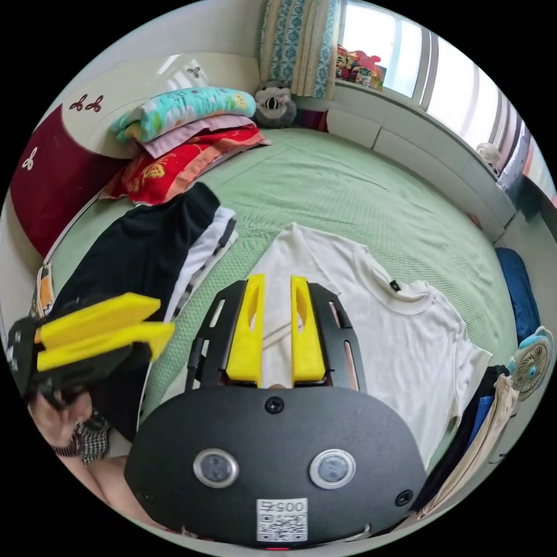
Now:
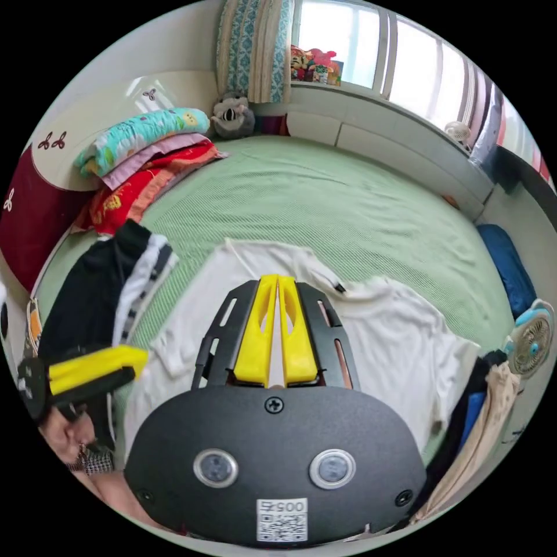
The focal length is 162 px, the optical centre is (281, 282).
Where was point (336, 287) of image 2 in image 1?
[391, 285]
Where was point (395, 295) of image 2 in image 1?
[433, 299]
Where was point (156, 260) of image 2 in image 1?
[223, 233]
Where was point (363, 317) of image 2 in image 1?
[409, 315]
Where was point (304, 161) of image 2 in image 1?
[346, 160]
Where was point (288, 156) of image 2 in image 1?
[330, 153]
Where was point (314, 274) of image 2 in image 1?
[373, 271]
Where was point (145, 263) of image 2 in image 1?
[213, 233]
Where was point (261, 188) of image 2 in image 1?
[312, 180]
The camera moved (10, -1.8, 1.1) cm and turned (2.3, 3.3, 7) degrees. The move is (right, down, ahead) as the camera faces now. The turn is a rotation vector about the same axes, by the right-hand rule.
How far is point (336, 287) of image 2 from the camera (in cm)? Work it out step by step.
Match in image 1: (391, 285)
Lens distortion: too large to triangulate
Depth ≈ 26.8 cm
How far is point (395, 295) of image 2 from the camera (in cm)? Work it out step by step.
Match in image 1: (433, 299)
Lens distortion: too large to triangulate
Depth ≈ 27.8 cm
